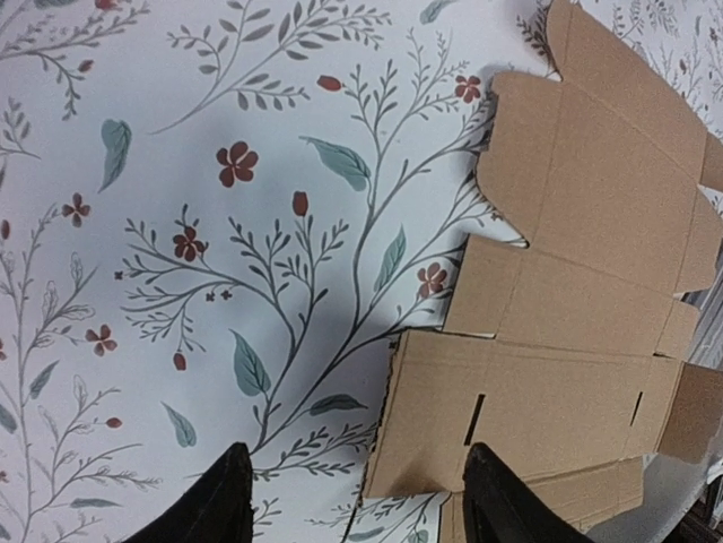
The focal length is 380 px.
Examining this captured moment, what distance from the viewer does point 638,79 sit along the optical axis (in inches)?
7.19

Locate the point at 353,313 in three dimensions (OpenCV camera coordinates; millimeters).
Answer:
(-2, 20, 163)

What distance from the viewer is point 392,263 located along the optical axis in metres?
0.163

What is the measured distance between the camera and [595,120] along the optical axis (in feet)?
0.584

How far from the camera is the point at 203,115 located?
0.130 meters

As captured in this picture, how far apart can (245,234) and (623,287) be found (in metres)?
0.226

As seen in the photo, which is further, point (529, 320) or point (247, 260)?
point (529, 320)

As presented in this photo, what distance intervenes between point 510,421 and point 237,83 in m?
0.214

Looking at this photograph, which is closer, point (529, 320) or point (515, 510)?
point (515, 510)

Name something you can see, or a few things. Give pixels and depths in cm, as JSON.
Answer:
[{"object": "sheet", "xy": [565, 284], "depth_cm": 19.3}]

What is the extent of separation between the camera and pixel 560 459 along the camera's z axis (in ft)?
0.700

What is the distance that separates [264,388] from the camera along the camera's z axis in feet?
0.525

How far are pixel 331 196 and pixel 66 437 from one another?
0.173 metres

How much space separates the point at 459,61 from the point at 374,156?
6.1cm

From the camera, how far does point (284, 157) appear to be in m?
0.142

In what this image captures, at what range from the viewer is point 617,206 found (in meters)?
0.194

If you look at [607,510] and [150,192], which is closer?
[150,192]

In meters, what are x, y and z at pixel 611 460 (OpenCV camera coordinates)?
(0.203, 0.156, 0.236)
